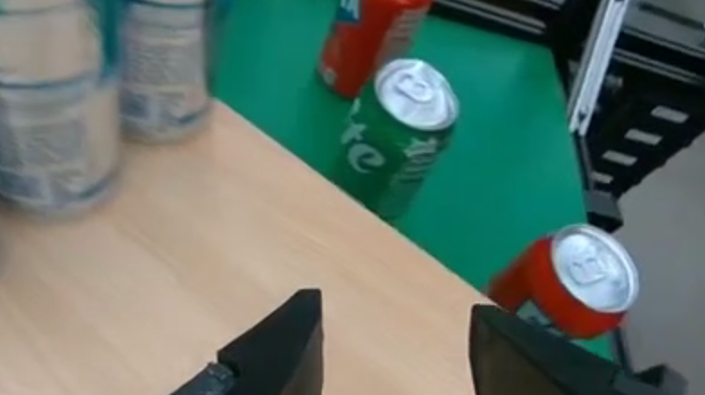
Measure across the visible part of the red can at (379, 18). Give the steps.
Actual span ≈ 5.9 cm
Opposite edges: (341, 3), (414, 32)
Apparent span = √((414 − 341)² + (32 − 3)²) = 79 px
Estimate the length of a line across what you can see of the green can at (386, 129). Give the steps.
Actual span ≈ 5.8 cm
Opposite edges: (353, 108), (433, 159)
Apparent span = √((433 − 353)² + (159 − 108)²) = 95 px
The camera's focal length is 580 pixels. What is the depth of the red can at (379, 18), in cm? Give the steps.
Distance = focal length × actual span ÷ apparent span = 580 × 5.9 ÷ 79 = 43.3 cm
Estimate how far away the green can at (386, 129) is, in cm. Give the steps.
Distance = focal length × actual span ÷ apparent span = 580 × 5.8 ÷ 95 = 35.4 cm
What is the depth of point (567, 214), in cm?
50.6
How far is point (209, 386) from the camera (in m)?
0.069
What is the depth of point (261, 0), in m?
0.535
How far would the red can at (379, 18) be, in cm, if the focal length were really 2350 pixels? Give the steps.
Distance = focal length × actual span ÷ apparent span = 2350 × 5.9 ÷ 79 = 175.5 cm
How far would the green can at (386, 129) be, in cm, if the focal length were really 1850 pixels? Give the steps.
Distance = focal length × actual span ÷ apparent span = 1850 × 5.8 ÷ 95 = 112.9 cm
